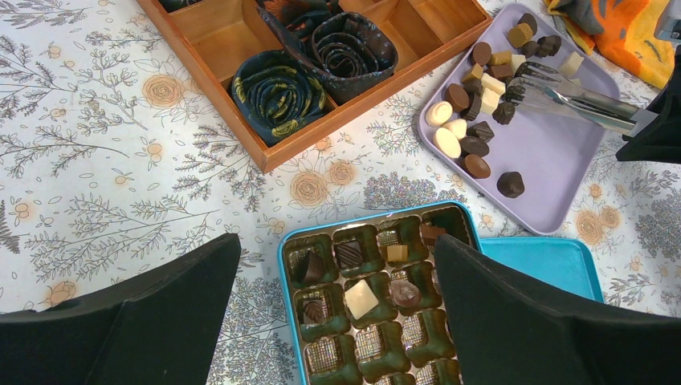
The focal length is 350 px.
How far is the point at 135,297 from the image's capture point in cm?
7.9

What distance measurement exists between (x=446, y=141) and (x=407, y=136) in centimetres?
4.6

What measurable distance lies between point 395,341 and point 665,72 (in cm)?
60.6

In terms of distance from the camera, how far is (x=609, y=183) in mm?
471

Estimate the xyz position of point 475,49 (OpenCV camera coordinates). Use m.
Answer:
(0.176, -0.193, 0.451)

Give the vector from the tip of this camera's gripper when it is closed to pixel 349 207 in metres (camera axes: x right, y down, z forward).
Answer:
(0.010, -0.007, 0.219)

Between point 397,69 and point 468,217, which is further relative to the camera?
point 397,69

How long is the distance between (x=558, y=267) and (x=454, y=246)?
14.26 inches

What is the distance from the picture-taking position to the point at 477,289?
103 mm

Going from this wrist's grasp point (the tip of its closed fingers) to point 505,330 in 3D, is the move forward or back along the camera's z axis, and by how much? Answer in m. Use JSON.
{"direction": "back", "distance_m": 0.063}

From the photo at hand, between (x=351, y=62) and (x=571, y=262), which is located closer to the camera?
(x=351, y=62)

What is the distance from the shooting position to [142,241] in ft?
1.02

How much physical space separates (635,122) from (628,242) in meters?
0.16

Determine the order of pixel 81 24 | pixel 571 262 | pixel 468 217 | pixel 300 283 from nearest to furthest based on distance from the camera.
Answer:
pixel 300 283, pixel 468 217, pixel 81 24, pixel 571 262

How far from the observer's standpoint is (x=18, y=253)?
286mm

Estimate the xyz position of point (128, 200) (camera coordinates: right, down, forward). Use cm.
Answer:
(-19.8, 0.4, 31.8)

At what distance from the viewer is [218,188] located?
341 mm

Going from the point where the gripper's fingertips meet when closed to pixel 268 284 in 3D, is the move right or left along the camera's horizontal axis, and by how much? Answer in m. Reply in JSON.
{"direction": "left", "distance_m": 0.068}

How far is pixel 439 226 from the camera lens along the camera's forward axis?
34.3 cm

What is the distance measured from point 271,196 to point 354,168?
97mm

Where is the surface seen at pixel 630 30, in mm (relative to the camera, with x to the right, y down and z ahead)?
(457, -264, 543)

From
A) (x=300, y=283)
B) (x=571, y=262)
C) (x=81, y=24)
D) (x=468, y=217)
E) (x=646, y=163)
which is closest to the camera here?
(x=300, y=283)

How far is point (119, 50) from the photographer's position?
355 millimetres

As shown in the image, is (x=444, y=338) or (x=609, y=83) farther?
(x=609, y=83)

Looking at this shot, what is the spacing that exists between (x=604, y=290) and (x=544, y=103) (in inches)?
9.59

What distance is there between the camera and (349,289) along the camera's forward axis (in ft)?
1.04

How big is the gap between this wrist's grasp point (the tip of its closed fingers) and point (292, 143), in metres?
0.20
